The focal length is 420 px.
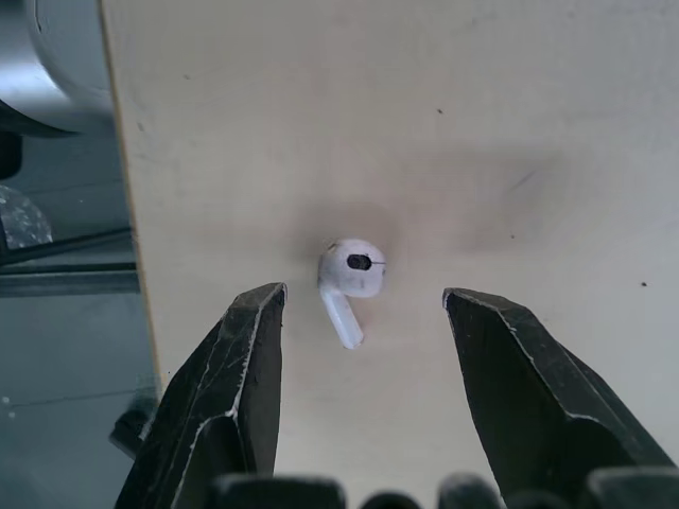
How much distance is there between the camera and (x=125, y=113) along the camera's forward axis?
9.9cm

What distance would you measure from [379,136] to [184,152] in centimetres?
4.8

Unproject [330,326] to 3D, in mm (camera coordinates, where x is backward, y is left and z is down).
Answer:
(-112, 3, 19)

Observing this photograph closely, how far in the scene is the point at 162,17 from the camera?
9.1cm

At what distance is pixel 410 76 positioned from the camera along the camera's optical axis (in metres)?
0.094

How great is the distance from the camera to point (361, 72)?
3.70 inches

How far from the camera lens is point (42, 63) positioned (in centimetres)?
18.9

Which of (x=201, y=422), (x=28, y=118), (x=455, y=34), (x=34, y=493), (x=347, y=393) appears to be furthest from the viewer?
(x=34, y=493)

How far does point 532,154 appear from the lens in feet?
0.326

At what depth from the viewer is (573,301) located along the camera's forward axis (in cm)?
10.9

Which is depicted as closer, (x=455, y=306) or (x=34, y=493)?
(x=455, y=306)

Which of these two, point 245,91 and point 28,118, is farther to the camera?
point 28,118

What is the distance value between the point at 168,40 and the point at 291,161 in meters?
0.038

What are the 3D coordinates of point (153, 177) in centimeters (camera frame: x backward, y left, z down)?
(-10.4, 4.8, -2.0)

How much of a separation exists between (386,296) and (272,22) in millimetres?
71

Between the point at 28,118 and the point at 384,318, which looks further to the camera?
the point at 28,118

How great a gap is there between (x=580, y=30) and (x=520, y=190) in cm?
3.7

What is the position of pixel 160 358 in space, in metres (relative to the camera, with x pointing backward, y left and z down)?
(-0.117, 0.052, 0.030)

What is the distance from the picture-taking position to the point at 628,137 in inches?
3.88

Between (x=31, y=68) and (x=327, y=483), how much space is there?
0.759 ft

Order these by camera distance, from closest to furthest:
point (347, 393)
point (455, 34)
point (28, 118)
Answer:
1. point (455, 34)
2. point (347, 393)
3. point (28, 118)

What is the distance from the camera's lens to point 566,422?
6.0 cm

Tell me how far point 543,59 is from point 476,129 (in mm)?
21
